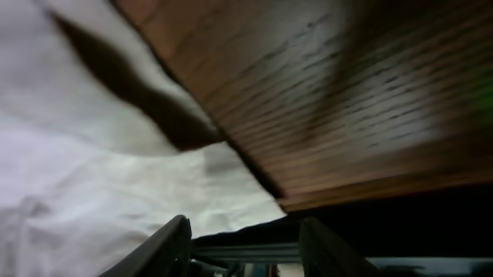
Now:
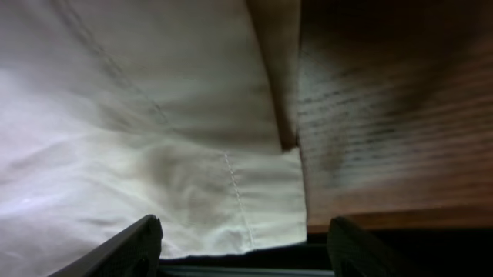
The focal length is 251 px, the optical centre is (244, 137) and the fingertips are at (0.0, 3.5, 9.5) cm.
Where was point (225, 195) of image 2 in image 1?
[196, 187]
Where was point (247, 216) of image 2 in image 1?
[221, 201]
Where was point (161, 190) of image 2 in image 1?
[155, 188]
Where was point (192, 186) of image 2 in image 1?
[172, 183]
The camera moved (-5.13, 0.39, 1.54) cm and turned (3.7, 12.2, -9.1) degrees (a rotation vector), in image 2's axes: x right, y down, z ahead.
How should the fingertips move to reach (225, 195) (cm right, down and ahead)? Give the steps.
In image 1: (196, 187)
Lens distortion: small
With the camera's turn undone = (196, 187) rotated by (-3.7, -12.2, 9.1) degrees = (127, 195)
Disparity in x = 127 - 225 = -98 px
Pixels from centre = 127 - 244 = -117 px
Depth = (focal length * move right - pixels from centre * move ahead) / disparity = (251 * (-5.13) - (-117) * 1.54) / (-98) = (-1287.63 - (-180.18)) / (-98) = -1107.45 / (-98) = 11.3 cm
Right of the camera = (x - centre x) * depth / focal length = (225 - 244) * 11.3 / 251 = -0.9 cm
Down from the camera = (y - centre y) * depth / focal length = (195 - 137) * 11.3 / 251 = 2.6 cm
Offset = (right, down, depth) - fingertips = (-0.9, 2.6, 11.3) - (0.0, 3.5, 9.5) = (-0.9, -0.9, 1.8) cm
Would closing now pinch that exact spot? no
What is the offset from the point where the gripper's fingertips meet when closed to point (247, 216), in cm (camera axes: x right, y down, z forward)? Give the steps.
In image 1: (221, 201)
Lens distortion: small
With the camera's turn undone = (221, 201) rotated by (-3.7, -12.2, 9.1) degrees = (152, 213)
Disparity in x = 152 - 247 = -95 px
Pixels from centre = 152 - 244 = -92 px
Depth = (focal length * move right - pixels from centre * move ahead) / disparity = (251 * (-5.13) - (-92) * 1.54) / (-95) = (-1287.63 - (-141.68)) / (-95) = -1145.95 / (-95) = 12.1 cm
Right of the camera = (x - centre x) * depth / focal length = (247 - 244) * 12.1 / 251 = 0.1 cm
Down from the camera = (y - centre y) * depth / focal length = (216 - 137) * 12.1 / 251 = 3.8 cm
Offset = (right, down, depth) - fingertips = (0.1, 3.8, 12.1) - (0.0, 3.5, 9.5) = (0.1, 0.3, 2.6) cm
Would closing now pinch that exact spot? no
